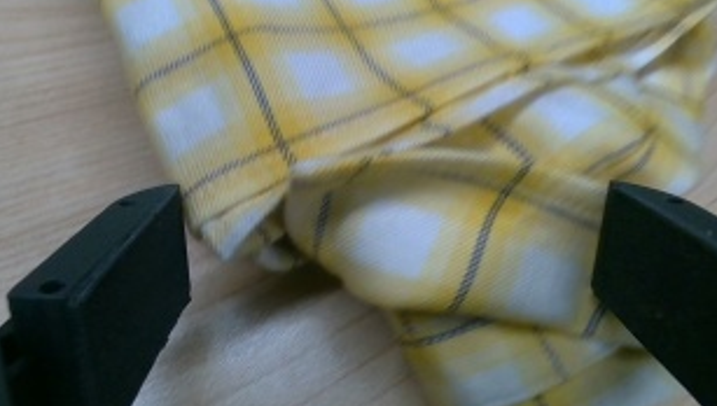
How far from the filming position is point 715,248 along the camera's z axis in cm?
7.1

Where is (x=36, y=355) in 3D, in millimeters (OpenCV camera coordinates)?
(-40, 19, 62)

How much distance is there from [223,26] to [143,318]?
65 mm

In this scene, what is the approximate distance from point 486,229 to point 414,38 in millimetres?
60

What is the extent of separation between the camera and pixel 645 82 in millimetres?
128

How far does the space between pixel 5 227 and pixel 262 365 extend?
0.228 ft

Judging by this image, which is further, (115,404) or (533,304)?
(533,304)

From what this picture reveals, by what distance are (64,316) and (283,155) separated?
0.161 feet

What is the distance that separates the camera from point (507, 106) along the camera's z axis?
0.370 ft

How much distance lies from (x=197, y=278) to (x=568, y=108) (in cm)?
9.4

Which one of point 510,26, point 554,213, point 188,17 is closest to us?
point 554,213

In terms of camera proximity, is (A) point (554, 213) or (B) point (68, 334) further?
(A) point (554, 213)

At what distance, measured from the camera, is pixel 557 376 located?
9.9 cm

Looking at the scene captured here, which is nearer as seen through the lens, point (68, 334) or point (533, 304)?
point (68, 334)

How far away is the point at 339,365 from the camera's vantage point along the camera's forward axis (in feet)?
0.381

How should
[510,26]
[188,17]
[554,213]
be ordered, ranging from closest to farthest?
[554,213] < [188,17] < [510,26]

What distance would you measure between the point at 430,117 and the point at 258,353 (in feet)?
0.211

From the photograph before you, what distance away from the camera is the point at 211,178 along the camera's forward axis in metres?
0.090

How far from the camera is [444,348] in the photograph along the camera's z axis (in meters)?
0.099

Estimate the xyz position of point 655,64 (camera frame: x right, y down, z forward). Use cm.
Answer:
(8.2, -3.8, 14.1)

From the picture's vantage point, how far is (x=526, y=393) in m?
0.098

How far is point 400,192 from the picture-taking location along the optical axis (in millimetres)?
81

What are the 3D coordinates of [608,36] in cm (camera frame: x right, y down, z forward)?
(6.5, -4.4, 13.3)
